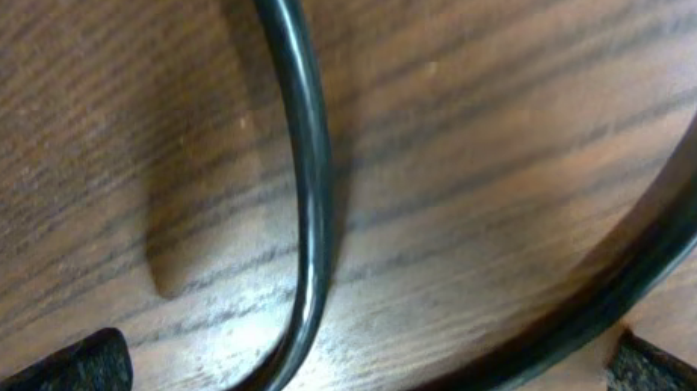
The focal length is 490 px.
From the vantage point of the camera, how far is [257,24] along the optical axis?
0.07 meters

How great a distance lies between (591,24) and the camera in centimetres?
6.6

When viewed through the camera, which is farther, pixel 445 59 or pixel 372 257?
pixel 372 257

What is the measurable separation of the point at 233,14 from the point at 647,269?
8.1cm

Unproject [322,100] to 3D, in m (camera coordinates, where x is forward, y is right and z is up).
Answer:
(0.078, -0.004, 0.015)

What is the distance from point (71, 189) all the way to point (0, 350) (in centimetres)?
6.0

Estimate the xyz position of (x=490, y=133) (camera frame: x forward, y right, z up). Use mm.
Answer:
(77, 23, 10)

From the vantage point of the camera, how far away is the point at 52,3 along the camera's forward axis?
7.9 centimetres

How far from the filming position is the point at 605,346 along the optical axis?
0.309 ft

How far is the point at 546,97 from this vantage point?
7.2cm

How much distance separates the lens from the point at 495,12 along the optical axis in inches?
2.67

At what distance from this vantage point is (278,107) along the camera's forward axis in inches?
3.19

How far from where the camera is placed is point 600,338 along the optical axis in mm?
93

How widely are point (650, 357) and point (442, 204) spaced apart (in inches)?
1.73

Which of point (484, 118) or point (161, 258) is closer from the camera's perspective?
point (484, 118)

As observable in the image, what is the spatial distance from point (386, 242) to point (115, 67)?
55 mm

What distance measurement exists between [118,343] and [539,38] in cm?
9.1

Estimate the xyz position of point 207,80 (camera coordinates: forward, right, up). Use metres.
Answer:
(0.081, -0.023, 0.019)

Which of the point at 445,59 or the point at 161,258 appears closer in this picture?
the point at 445,59

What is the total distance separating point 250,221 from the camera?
9.3 cm
